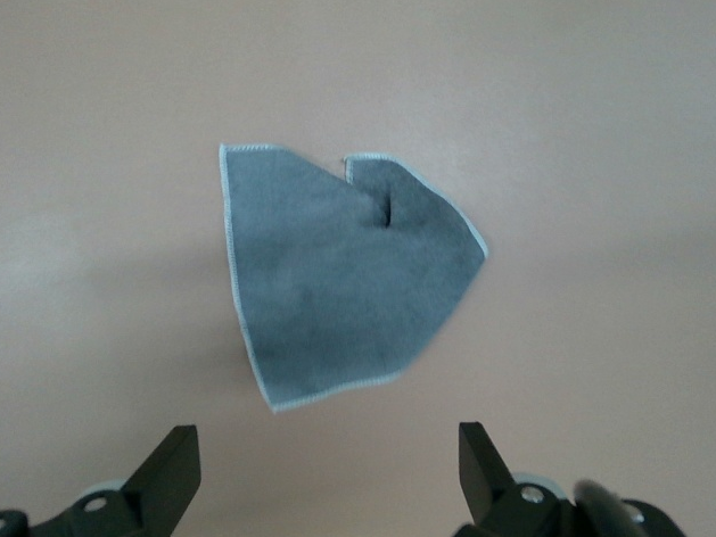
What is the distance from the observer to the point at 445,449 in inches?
16.38

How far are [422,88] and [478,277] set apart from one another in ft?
0.563

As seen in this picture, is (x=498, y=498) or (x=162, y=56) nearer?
(x=498, y=498)

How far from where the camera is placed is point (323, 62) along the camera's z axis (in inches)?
14.64

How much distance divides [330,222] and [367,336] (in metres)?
0.108

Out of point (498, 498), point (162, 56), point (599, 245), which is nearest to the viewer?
point (498, 498)

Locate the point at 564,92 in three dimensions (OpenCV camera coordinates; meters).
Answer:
(0.178, -0.152, 0.377)

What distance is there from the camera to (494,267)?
39.5 centimetres

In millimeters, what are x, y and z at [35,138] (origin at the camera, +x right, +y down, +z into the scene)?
(-276, -112, 374)

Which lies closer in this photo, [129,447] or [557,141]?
[557,141]

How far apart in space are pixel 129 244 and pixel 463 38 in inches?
13.38

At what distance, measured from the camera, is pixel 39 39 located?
365 millimetres

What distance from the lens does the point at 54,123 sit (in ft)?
1.223

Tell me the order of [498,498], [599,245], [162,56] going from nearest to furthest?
[498,498]
[162,56]
[599,245]

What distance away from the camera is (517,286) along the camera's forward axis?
0.398m

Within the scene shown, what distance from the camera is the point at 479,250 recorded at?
391 millimetres

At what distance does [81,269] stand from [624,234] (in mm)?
486

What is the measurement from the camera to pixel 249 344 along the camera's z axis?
400 mm

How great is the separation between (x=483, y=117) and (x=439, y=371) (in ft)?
0.753

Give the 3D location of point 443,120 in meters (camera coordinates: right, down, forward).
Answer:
(0.074, -0.128, 0.379)

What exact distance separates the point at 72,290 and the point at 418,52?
368mm

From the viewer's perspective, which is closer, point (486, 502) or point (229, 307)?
point (486, 502)

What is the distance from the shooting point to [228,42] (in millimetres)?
368
